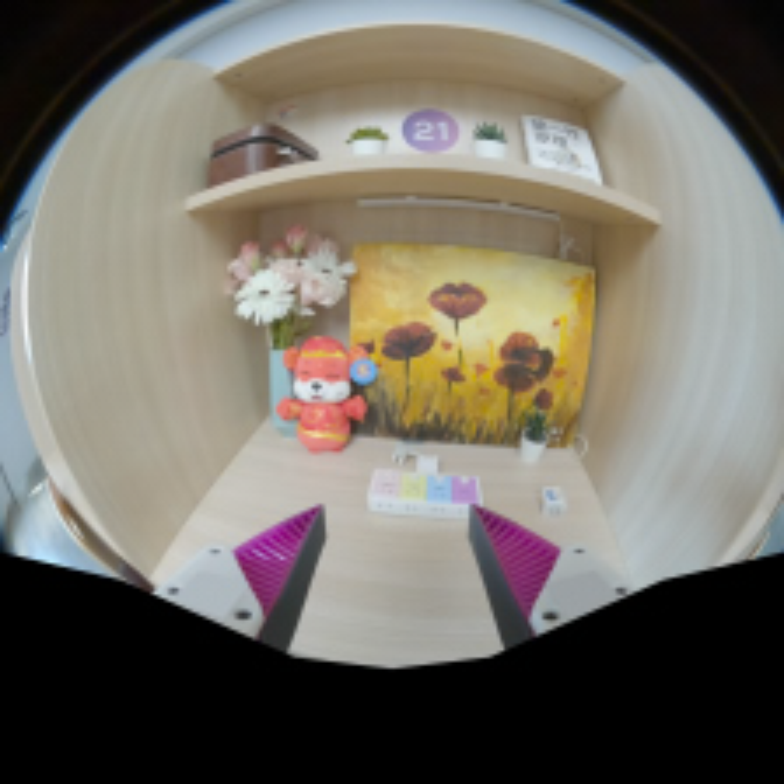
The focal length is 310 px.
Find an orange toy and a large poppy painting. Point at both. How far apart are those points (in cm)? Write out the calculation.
Orange toy: pixel (323, 365), depth ≈ 55.9 cm
Large poppy painting: pixel (463, 341), depth ≈ 57.2 cm
Gap in the image plane ≈ 26.8 cm
Depth gap = 57.2 - 55.9 = 1.3 cm
Straight-line distance = √(gap in the image plane² + depth gap²) = √(26.8² + 1.3²) = 26.8 cm
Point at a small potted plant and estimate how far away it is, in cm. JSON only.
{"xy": [362, 141], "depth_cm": 34.8}
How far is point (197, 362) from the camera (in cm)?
46.7
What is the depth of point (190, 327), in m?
0.436
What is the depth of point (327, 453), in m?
0.616
